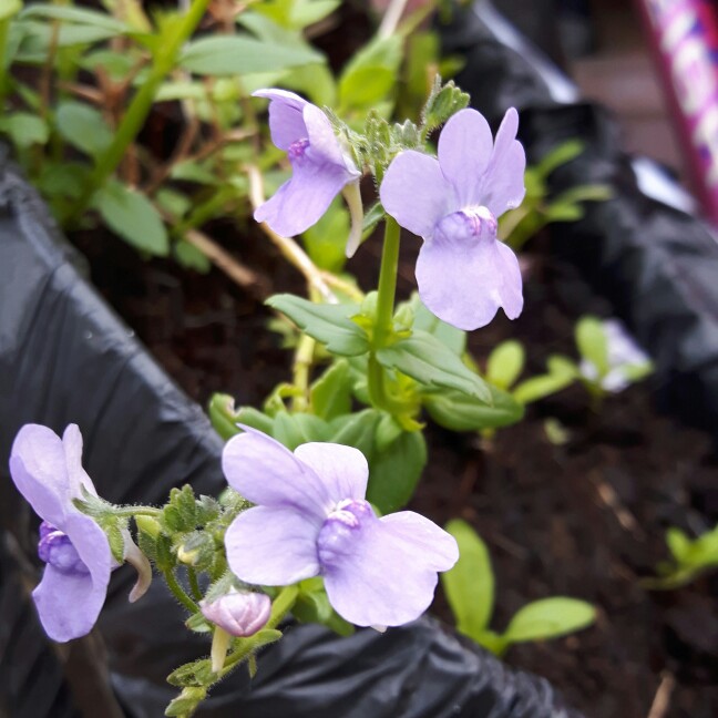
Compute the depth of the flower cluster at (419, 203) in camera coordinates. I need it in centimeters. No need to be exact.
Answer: 14
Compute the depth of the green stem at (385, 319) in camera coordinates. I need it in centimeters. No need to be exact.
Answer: 16
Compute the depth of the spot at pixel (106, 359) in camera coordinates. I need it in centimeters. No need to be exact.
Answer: 19
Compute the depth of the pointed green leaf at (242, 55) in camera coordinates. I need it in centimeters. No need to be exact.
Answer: 20
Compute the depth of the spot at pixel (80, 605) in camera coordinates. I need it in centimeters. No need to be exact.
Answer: 14
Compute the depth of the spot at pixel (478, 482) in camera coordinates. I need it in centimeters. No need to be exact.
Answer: 26
